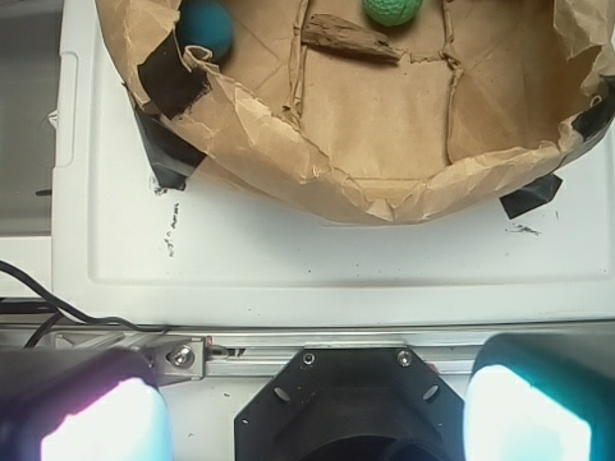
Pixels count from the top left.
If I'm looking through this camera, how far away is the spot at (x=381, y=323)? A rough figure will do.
Roughly 279 millimeters.
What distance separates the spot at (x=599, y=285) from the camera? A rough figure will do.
Roughly 277 millimeters.
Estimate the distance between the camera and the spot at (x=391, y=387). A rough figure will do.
Roughly 256 millimeters.
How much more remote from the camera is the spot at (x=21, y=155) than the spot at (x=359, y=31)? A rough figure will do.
Roughly 43 millimeters.
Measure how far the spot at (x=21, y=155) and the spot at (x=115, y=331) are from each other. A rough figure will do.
Roughly 159 millimeters.
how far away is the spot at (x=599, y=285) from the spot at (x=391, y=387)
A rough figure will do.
Roughly 158 millimeters.
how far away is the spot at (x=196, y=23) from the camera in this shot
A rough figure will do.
Roughly 258 millimeters.
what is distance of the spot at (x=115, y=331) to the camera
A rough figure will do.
Roughly 282 millimeters.
